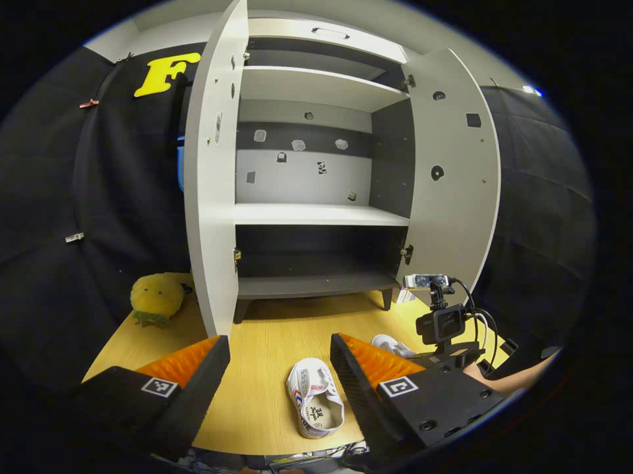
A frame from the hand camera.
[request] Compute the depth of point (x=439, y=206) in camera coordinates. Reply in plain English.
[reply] The camera is 0.443 meters from point (x=439, y=206).
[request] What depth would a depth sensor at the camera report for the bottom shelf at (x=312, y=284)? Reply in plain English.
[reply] Around 0.533 meters.
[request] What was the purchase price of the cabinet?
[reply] The photo does not show its price.
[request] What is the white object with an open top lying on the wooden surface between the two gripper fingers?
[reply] A shoe.
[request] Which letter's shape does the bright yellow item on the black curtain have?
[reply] The letter F.
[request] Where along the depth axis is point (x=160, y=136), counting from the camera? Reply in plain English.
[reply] Point (x=160, y=136) sits about 0.543 meters away.
